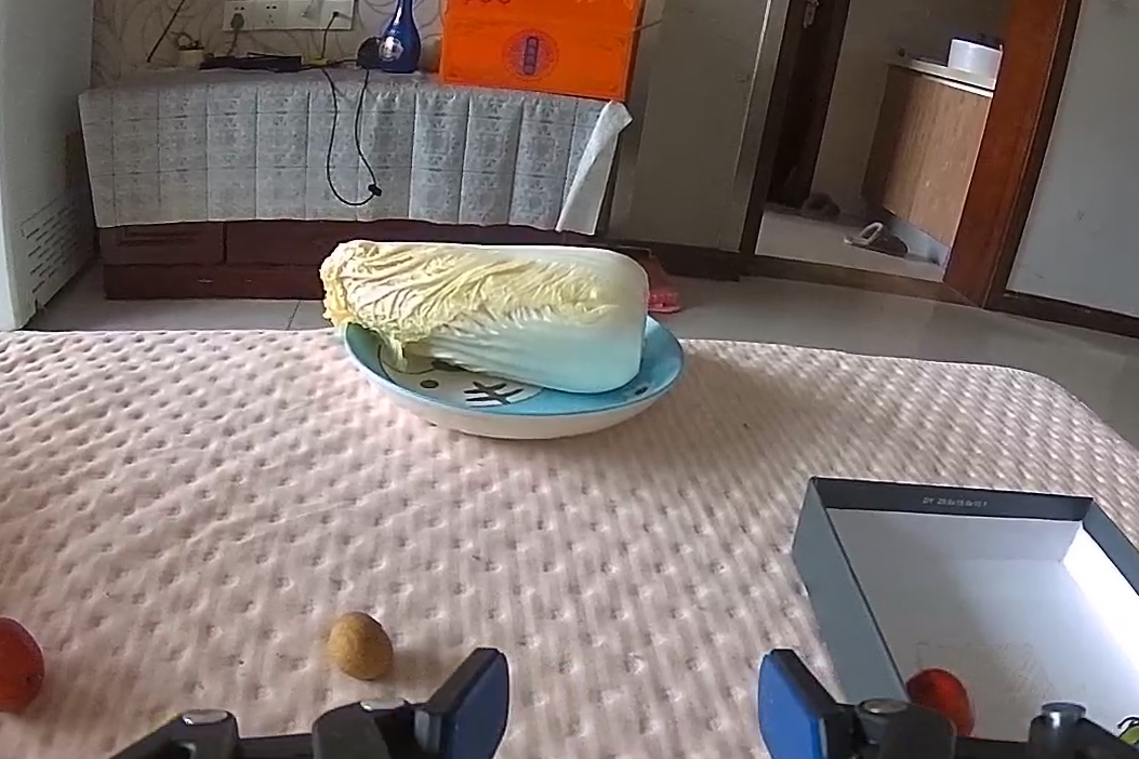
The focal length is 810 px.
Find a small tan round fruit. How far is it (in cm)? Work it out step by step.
Location: (357, 642)
Edge pixels: (337, 619), (383, 676)
Apparent size = √((383 − 337)² + (676 − 619)²) = 73 px
Real size ≈ 2.5 cm
Depth = focal length × real size ÷ apparent size = 810 × 2.5 ÷ 73 = 27.7 cm
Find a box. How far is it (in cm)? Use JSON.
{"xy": [1030, 599], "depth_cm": 36.7}
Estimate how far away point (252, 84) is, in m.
1.39
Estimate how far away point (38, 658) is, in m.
0.22
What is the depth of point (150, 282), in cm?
155.8
